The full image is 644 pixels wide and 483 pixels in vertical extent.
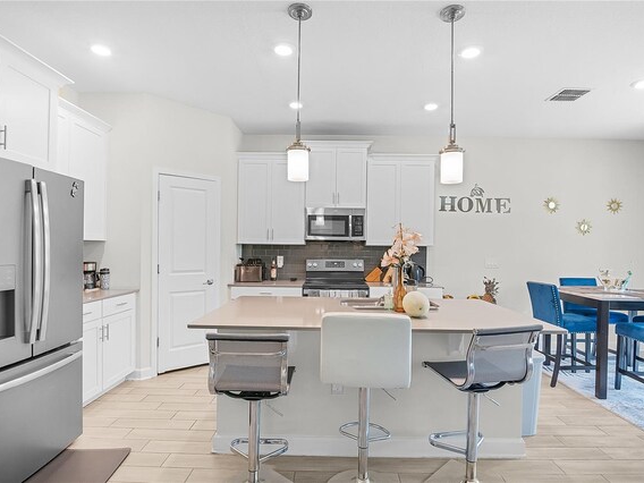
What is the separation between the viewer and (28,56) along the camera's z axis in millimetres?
2667

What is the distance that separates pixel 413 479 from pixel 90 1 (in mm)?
3436

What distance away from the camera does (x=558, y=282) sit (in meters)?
5.53

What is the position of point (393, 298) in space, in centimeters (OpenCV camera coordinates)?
(45, 36, 266)

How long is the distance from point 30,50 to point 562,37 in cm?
394

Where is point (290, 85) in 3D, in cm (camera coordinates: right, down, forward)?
(-28, -142, 390)

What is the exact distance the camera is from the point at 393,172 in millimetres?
5199

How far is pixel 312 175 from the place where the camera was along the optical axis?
5.13 metres

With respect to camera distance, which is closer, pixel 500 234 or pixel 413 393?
pixel 413 393

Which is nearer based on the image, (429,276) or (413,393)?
(413,393)

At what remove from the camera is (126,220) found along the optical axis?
421cm

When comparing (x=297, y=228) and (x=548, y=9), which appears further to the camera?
(x=297, y=228)

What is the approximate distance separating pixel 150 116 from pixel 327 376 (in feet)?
11.0

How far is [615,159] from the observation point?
18.1 ft

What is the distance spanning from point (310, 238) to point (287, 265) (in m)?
0.57

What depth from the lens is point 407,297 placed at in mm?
2472

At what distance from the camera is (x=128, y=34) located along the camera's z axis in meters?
3.04

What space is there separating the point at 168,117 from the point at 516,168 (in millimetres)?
4279

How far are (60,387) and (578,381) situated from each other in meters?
4.44

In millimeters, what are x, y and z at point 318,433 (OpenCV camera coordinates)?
(-24, 1214, 2700)

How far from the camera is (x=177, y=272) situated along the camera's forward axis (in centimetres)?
444

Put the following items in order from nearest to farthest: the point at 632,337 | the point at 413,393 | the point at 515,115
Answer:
the point at 413,393 < the point at 632,337 < the point at 515,115

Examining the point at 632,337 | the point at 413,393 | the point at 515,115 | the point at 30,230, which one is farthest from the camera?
the point at 515,115
